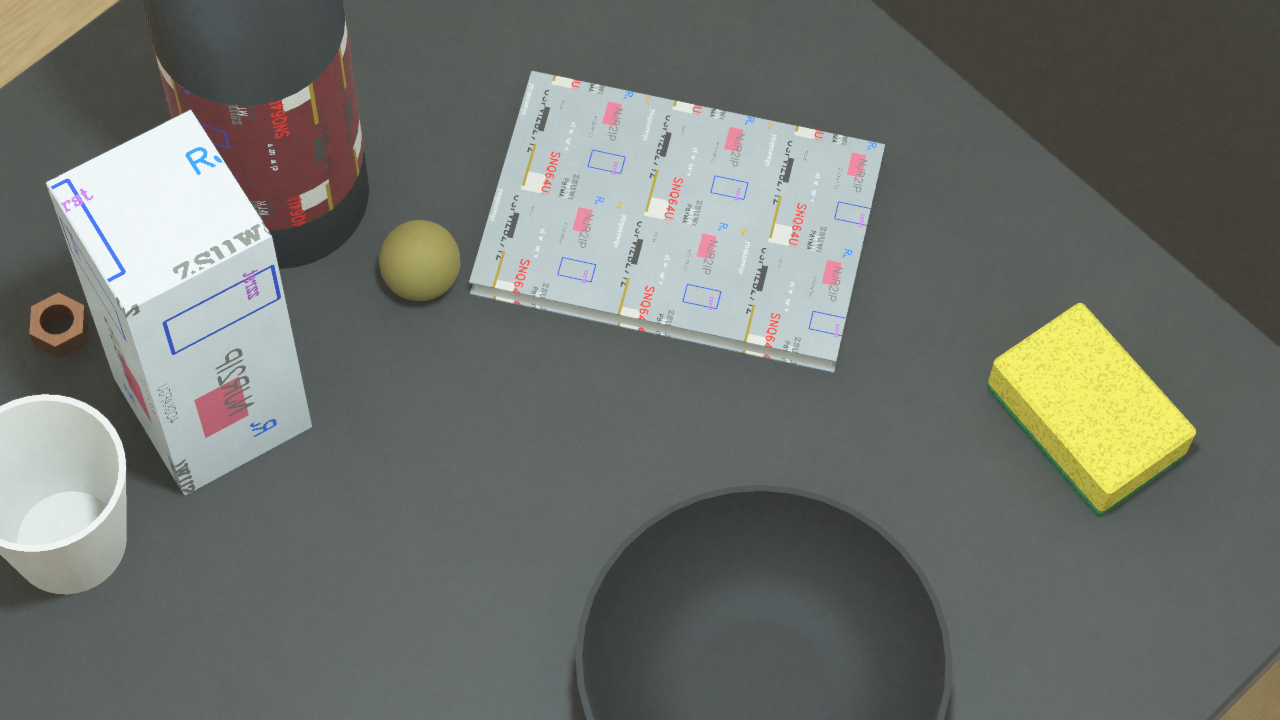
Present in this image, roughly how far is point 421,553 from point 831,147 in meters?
0.295

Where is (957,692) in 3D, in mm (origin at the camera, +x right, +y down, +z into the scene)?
(147, 154, 1300)

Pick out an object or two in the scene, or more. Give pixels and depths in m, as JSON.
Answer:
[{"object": "sponge", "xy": [1090, 409], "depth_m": 1.331}, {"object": "nut", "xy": [52, 312], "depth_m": 1.372}]

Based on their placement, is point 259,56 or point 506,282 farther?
point 506,282

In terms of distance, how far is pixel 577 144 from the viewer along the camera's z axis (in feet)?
4.631

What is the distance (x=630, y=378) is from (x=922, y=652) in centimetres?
20.3

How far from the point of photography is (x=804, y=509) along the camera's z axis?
130.0 cm

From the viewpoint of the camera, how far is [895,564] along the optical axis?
1289 millimetres

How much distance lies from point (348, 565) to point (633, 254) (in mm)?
210

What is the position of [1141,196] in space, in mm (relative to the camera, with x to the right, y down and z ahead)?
(346, -113, 1935)

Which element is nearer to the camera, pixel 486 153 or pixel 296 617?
pixel 296 617

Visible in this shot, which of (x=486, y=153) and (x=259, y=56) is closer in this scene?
(x=259, y=56)

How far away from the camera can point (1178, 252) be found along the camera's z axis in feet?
6.385

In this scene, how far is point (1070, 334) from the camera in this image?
1.348 metres

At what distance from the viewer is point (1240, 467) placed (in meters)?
1.353

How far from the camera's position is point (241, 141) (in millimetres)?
1281

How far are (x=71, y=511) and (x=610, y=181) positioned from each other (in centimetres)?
31.1

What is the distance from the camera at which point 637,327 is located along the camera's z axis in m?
1.380
